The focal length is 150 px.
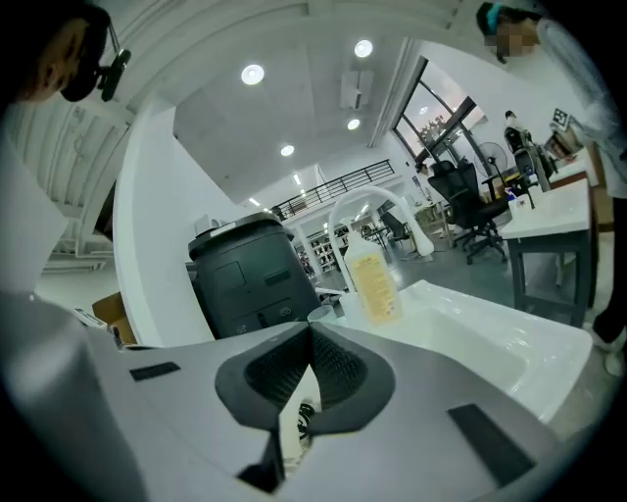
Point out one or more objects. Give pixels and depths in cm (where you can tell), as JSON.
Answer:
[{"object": "cabinet", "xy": [249, 275], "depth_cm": 64.7}, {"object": "sink", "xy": [489, 343]}, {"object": "bottle", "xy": [373, 278], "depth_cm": 34.6}, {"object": "bag", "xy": [297, 426]}]

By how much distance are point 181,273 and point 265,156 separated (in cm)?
564.2

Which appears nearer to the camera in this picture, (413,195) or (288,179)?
(413,195)

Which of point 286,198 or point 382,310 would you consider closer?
point 382,310

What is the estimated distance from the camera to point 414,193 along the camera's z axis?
4663mm

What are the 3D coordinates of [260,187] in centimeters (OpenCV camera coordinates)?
(-225.7, -261.7, 589.8)

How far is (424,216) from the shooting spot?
2189 mm

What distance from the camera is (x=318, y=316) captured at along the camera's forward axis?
1.320ft

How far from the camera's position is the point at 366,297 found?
1.161 ft

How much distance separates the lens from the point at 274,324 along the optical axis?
2.067 feet

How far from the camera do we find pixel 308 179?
237.08 inches

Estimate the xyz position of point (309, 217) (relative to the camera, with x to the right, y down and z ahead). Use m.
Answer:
(-0.141, -1.227, 5.673)

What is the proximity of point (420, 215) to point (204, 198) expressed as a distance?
12.448 ft

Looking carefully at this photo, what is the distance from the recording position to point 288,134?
14.022ft

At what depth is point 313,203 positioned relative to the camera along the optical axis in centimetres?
596.0

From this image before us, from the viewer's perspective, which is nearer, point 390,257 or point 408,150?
point 390,257

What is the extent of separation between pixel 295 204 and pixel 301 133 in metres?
2.697

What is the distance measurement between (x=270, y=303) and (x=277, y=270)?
0.518ft
